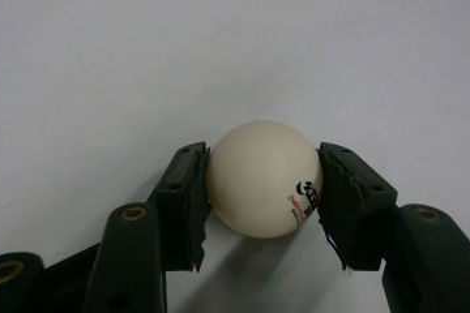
The white ping-pong ball at (x=263, y=179) width, in cm?
=> 3.3 cm.
What depth would a depth sensor at the camera report for the white ping-pong ball at (x=263, y=179), in cm?
=> 7.1 cm.
